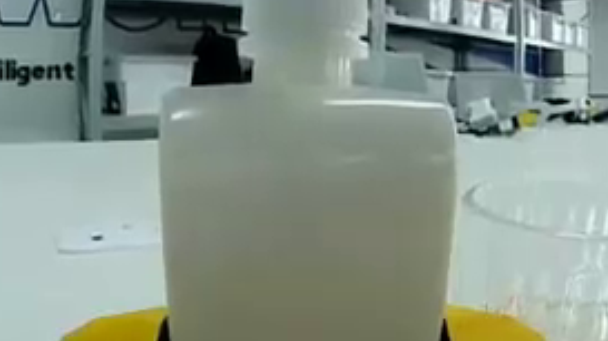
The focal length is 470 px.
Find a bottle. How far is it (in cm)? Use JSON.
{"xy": [304, 181], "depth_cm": 7.8}
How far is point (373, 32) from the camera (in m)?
2.534
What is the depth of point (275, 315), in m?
0.079
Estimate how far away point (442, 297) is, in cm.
8.4
